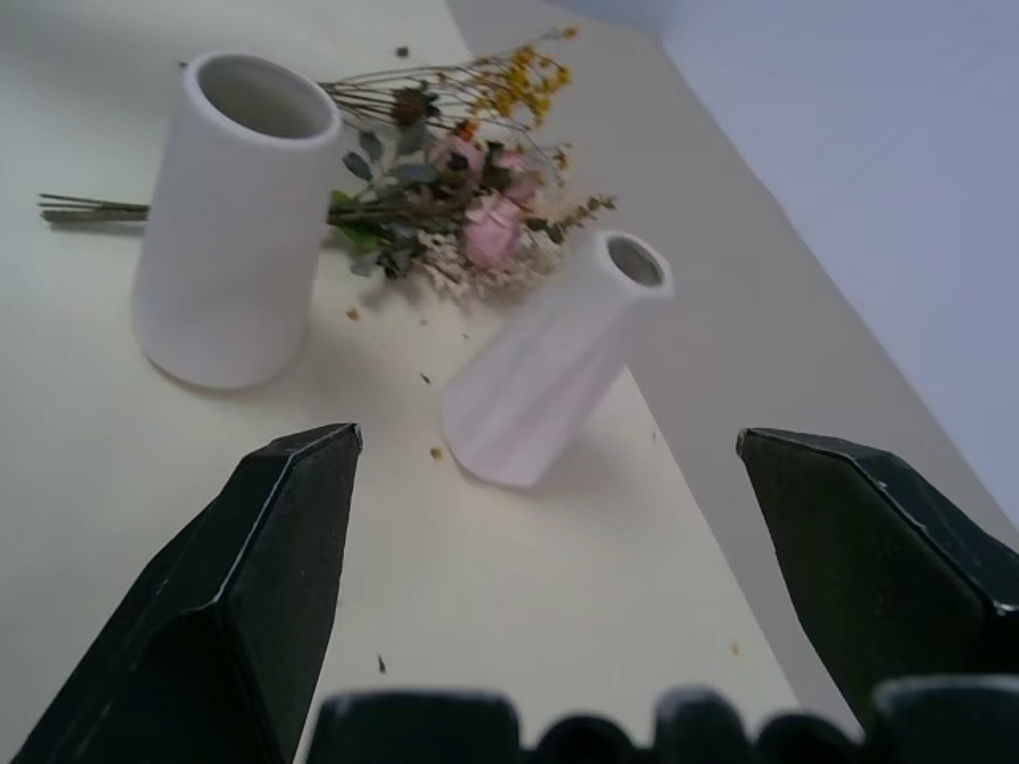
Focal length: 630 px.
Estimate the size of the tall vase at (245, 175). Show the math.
True size ≈ 14.8 cm
Opposite edges: (203, 386), (268, 61)
Size in pixels = √((268 - 203)² + (386 - 61)²) = 331 px
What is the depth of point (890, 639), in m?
0.069
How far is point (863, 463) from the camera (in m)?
0.074
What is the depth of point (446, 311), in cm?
42.1
